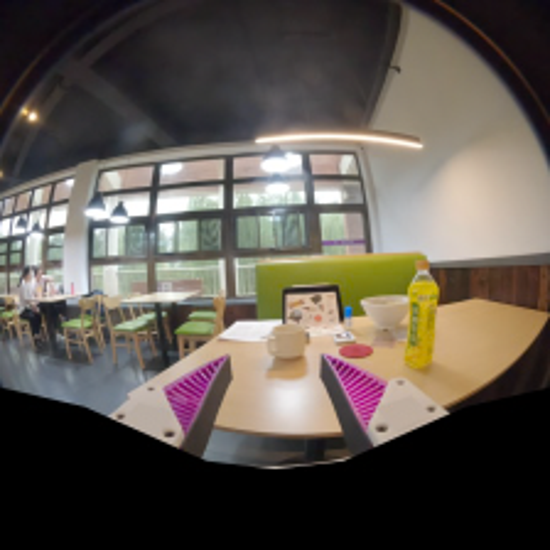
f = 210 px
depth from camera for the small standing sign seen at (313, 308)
~0.86 meters
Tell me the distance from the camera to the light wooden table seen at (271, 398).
~0.32 meters
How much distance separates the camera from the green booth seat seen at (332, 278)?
~1.39 meters
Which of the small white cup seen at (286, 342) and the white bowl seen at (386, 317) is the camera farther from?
the white bowl
